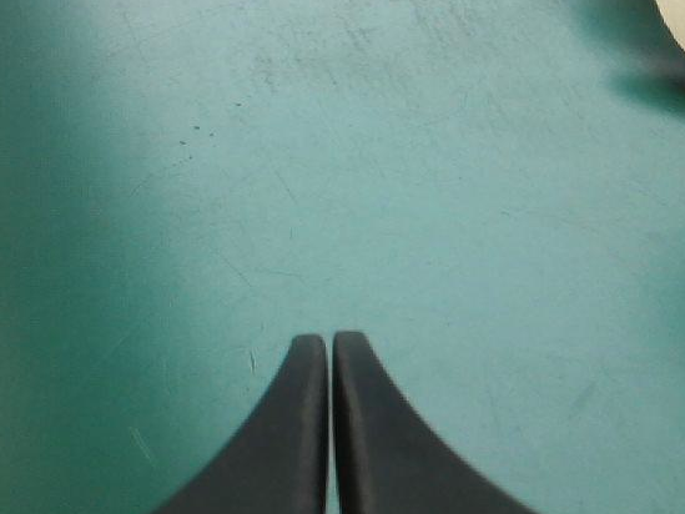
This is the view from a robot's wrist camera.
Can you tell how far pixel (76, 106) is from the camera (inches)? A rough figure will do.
about 14 inches
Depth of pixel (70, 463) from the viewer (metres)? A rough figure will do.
about 0.25 metres
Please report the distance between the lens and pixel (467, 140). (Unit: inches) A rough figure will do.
about 13 inches
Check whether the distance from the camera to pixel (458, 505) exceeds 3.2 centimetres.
yep
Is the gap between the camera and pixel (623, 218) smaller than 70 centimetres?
yep
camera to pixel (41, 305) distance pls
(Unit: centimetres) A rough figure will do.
about 28 centimetres
